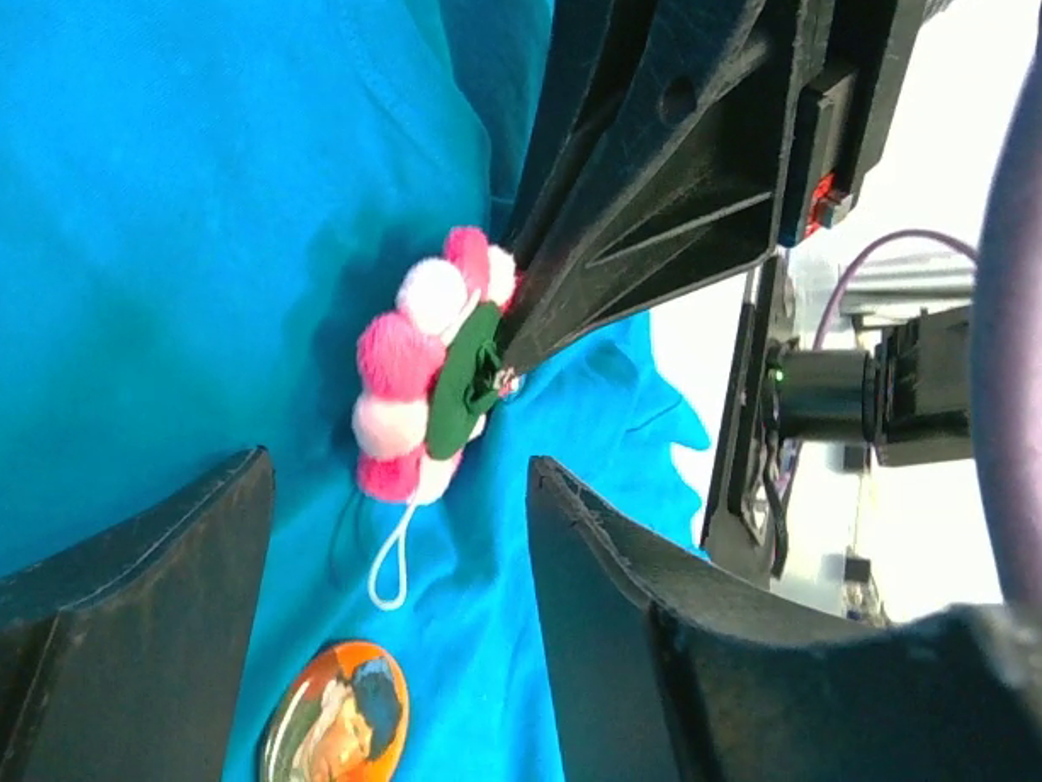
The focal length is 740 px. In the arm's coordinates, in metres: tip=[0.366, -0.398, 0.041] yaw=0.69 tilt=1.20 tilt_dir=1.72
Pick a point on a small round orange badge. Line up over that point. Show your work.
Small round orange badge: at (339, 721)
Spot straight below the gripper: (349, 463)
Gap right in the image ≈ 0.004 m
Gap up in the image ≈ -0.058 m
Image right, in the arm's axes = (cos(yaw), sin(yaw)) = (cos(0.69), sin(0.69)) = (0.771, 0.637)
Image up, in the arm's axes = (-sin(yaw), cos(yaw)) = (-0.637, 0.771)
Move = gap right · image right + gap up · image up = 0.004 · (0.771, 0.637) + (-0.058) · (-0.637, 0.771) = (0.040, -0.042) m
Goal = tip + move = (0.366, -0.398) + (0.040, -0.042) = (0.406, -0.440) m
Distance to move = √(0.040² + (-0.042)²) = 0.058 m
Lined up to begin with (within 0.02 m)? 0.058 ≥ 0.02, so no
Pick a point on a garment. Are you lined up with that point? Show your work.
Garment: at (89, 182)
Spot straight below the gripper: (349, 463)
Gap right in the image ≈ -0.056 m
Gap up in the image ≈ 0.048 m
Image right, in the arm's axes = (cos(yaw), sin(yaw)) = (cos(0.69), sin(0.69)) = (0.771, 0.637)
Image up, in the arm's axes = (-sin(yaw), cos(yaw)) = (-0.637, 0.771)
Move = gap right · image right + gap up · image up = -0.056 · (0.771, 0.637) + 0.048 · (-0.637, 0.771) = (-0.074, 0.001) m
Goal = tip + move = (0.366, -0.398) + (-0.074, 0.001) = (0.292, -0.397) m
Distance to move = √((-0.074)² + 0.001²) = 0.074 m
Lined up (within 0.02 m)? 0.074 ≥ 0.02, so no
